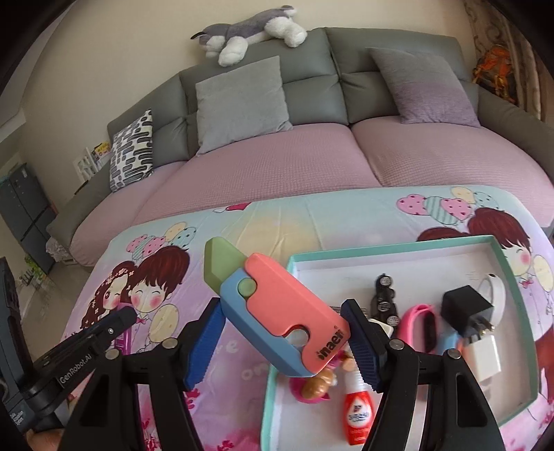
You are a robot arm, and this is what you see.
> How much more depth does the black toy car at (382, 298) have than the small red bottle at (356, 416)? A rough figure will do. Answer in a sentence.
The depth gap between the small red bottle at (356, 416) and the farther black toy car at (382, 298) is 6 centimeters.
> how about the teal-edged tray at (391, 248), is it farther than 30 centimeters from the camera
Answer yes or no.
no
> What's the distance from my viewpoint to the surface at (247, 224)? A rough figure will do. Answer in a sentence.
The surface at (247, 224) is at a depth of 37 centimeters.
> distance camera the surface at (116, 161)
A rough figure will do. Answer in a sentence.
The depth of the surface at (116, 161) is 86 centimeters.
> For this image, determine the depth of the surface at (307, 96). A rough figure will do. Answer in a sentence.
The distance between the camera and the surface at (307, 96) comes out to 73 centimeters.
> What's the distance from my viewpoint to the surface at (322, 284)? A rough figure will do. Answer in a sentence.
Along the camera's viewing axis, the surface at (322, 284) is 25 centimeters out.
